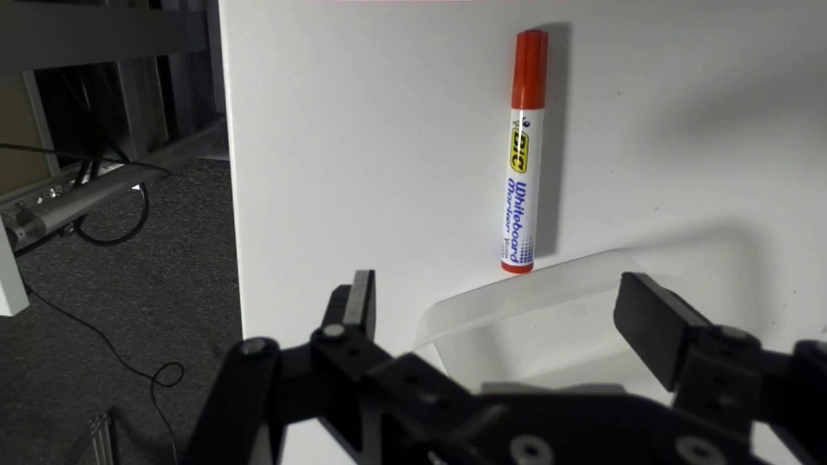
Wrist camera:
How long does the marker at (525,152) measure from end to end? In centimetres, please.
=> I'd put the marker at (525,152) at 13.4 cm.
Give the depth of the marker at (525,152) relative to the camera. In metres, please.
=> Looks like 0.255 m.
